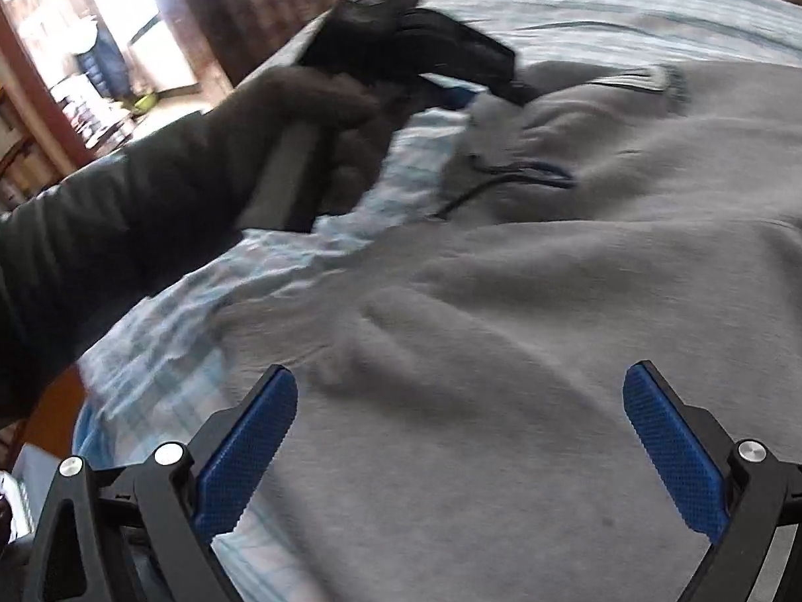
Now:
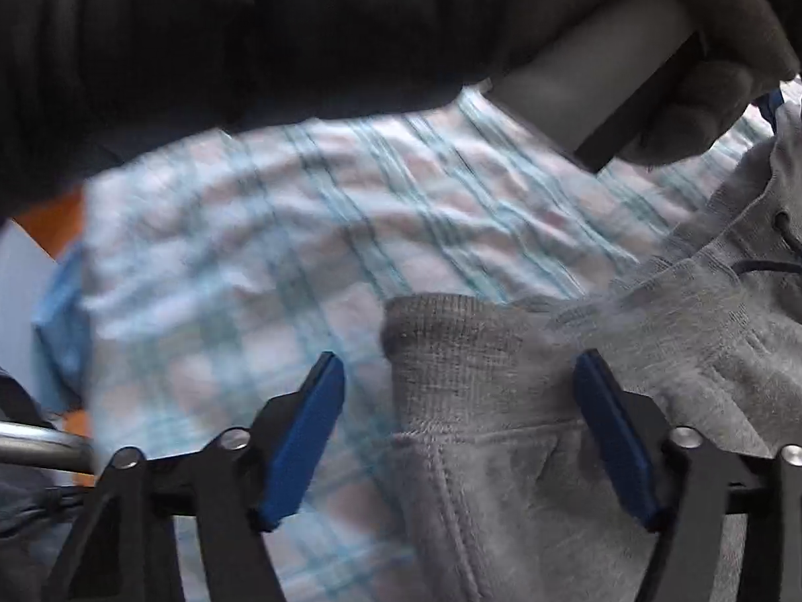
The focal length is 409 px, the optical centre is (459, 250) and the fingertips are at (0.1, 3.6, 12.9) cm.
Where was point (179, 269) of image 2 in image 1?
[141, 367]
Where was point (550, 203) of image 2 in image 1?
[331, 236]
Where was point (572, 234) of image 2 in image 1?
[345, 248]
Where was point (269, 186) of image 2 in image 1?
[177, 303]
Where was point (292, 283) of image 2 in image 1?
[195, 345]
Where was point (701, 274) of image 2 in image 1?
[403, 231]
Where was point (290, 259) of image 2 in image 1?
[192, 333]
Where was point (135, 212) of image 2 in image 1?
[110, 352]
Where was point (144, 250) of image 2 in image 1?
[121, 369]
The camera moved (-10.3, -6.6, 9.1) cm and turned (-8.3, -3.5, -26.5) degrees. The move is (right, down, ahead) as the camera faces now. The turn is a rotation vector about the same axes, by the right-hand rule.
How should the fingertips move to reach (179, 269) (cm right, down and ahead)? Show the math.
Same point in image 1: (141, 367)
Lens distortion: too large to triangulate
Depth by eye ≈ 15.4 cm
Right of the camera ≈ -12.8 cm
Down from the camera ≈ 0.8 cm
From the fingertips = (right, down, depth) − fingertips = (-12.8, 0.8, 15.4) − (0.1, 3.6, 12.9) = (-12.9, -2.8, 2.5) cm
Is that point where the fingertips would close? no
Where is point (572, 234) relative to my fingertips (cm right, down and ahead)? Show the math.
Same point in image 1: (345, 248)
Lens distortion: small
Corrected for the turn = (345, 248) rotated by (8.3, 3.5, 26.5) degrees = (395, 145)
Shift in x = 395 − 572 = -177 px
Pixels from centre = 395 − 459 = -64 px
Depth = (focal length × move right − pixels from centre × move ahead) / shift = (409 × (-10.3) − (-64) × 9.1) / (-177) = (-4212.7 − (-582.4)) / (-177) = -3630.3 / (-177) = 20.5 cm
Right of the camera ≈ 5.8 cm
Down from the camera ≈ -0.9 cm
From the fingertips = (right, down, depth) − fingertips = (5.8, -0.9, 20.5) − (0.1, 3.6, 12.9) = (5.7, -4.5, 7.6) cm
Is that point where the fingertips would close? no
